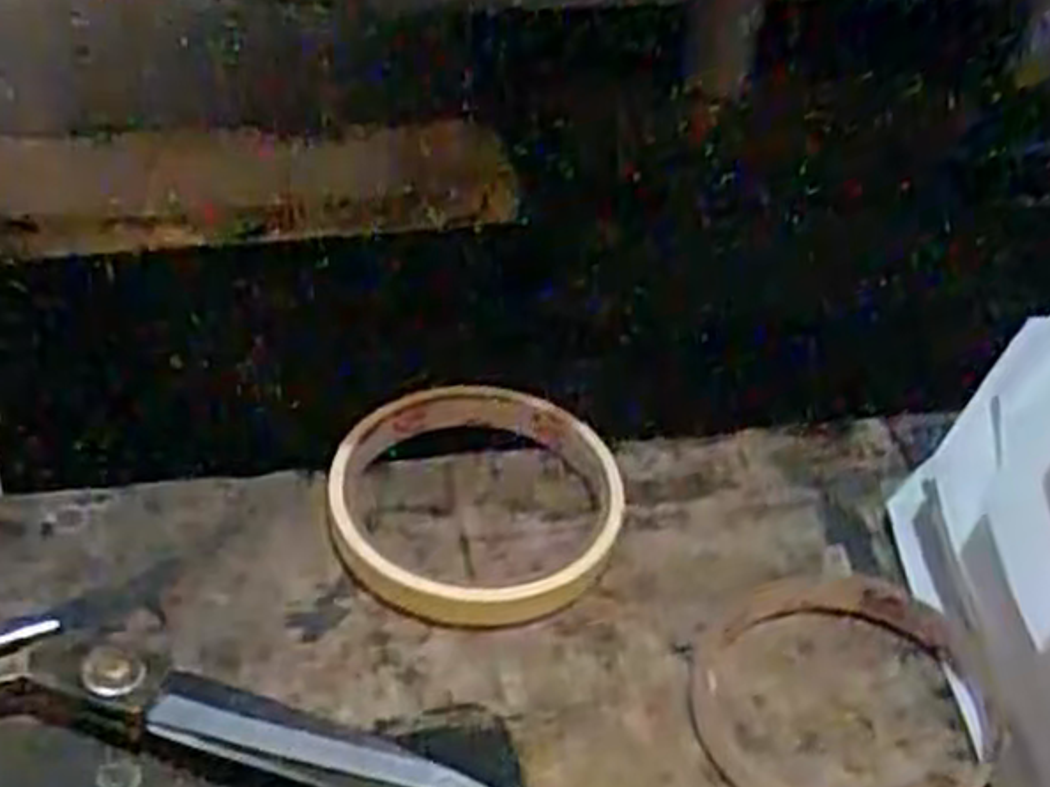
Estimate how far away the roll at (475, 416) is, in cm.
41.2
